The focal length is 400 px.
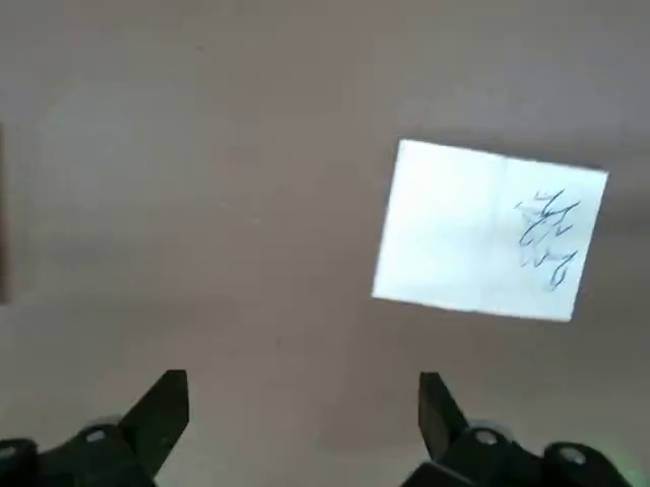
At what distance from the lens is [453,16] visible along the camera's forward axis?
1.568 ft

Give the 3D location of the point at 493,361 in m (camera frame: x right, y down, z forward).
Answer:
(0.239, 0.162, 0.565)

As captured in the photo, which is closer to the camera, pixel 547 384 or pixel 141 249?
pixel 141 249

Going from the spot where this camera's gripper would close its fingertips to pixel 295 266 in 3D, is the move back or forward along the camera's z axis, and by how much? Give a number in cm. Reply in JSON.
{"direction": "forward", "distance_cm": 37.1}

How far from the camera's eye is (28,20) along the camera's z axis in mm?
459

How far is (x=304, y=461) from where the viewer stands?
0.584 metres

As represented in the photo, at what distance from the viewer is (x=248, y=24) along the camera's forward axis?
46.9 cm

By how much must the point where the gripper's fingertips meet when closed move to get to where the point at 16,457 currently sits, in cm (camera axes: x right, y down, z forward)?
(-6.2, -0.3, -6.7)

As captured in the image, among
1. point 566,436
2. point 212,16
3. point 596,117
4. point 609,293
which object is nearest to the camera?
point 212,16

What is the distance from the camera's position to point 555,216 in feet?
1.714

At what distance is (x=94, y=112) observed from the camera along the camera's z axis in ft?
1.576

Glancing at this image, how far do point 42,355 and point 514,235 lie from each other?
2.171 ft

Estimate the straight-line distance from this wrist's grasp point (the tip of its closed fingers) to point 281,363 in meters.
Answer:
0.415

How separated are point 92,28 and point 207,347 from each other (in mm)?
421

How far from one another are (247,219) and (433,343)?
12.17 inches

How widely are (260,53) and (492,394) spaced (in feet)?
1.849

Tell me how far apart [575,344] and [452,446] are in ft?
1.893

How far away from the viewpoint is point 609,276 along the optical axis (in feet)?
1.798

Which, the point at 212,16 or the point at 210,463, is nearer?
the point at 212,16

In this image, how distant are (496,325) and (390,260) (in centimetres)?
18.2

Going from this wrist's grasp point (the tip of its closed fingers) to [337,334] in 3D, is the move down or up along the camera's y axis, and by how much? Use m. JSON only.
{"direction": "down", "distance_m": 0.068}

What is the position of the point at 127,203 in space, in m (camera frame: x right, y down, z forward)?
(-0.255, -0.059, 0.502)

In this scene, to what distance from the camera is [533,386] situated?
0.574 m

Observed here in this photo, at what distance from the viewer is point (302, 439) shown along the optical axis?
22.71 inches

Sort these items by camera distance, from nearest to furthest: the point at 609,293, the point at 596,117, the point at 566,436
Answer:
1. the point at 596,117
2. the point at 609,293
3. the point at 566,436

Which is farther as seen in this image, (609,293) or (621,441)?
(621,441)

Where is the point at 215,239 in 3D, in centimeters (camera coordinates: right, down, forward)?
(-14.5, -1.2, 51.6)
